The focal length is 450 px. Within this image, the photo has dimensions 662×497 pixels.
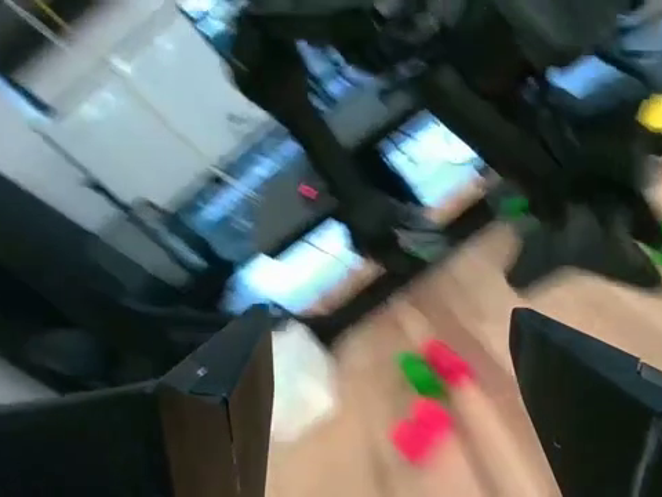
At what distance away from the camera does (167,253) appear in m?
2.762

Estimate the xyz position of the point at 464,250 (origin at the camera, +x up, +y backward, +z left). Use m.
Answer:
(-0.003, -0.676, -0.207)

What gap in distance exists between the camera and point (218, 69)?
2980mm

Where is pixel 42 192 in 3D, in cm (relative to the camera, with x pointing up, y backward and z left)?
(36.9, -317.6, 189.2)

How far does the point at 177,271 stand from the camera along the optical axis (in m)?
2.753

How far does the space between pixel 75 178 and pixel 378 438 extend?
326.6 cm

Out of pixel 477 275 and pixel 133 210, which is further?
pixel 133 210

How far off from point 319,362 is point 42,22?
3393 millimetres

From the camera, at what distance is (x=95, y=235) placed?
8.522 ft

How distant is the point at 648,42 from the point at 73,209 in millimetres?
3764

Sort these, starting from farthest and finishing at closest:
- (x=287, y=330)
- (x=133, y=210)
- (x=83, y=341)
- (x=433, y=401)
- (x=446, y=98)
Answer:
(x=133, y=210) → (x=83, y=341) → (x=287, y=330) → (x=433, y=401) → (x=446, y=98)

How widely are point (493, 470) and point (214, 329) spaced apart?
17.46 inches

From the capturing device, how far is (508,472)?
38.5cm

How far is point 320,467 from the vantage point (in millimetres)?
549

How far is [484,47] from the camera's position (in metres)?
0.223

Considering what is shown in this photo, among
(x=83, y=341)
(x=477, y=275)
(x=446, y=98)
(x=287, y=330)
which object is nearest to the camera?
(x=446, y=98)

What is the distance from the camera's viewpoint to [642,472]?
0.057 metres

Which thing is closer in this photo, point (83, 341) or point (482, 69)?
point (482, 69)

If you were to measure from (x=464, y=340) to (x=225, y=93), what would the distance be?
2870 millimetres

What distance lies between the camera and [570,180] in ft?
0.852

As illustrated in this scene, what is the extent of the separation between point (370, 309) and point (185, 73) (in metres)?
2.736

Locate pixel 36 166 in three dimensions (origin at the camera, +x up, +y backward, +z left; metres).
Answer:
(0.533, -3.132, 1.899)

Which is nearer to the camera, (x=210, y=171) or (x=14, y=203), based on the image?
(x=14, y=203)
